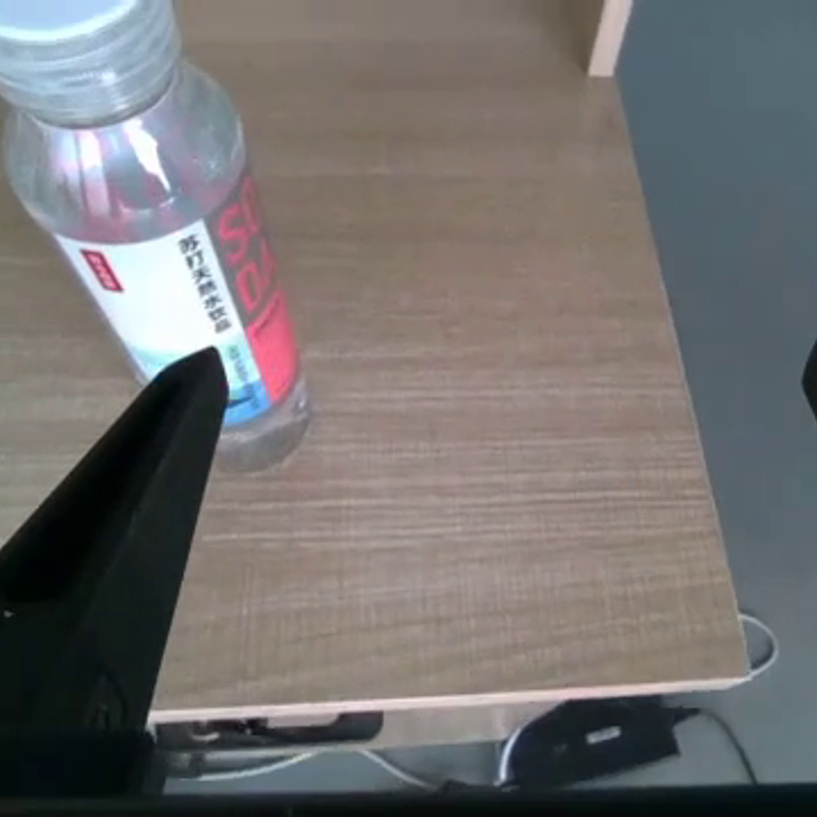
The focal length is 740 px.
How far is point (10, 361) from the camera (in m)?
0.323
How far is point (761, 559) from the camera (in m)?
1.060
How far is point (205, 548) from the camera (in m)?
0.289
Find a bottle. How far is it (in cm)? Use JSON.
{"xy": [130, 180], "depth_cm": 16.7}
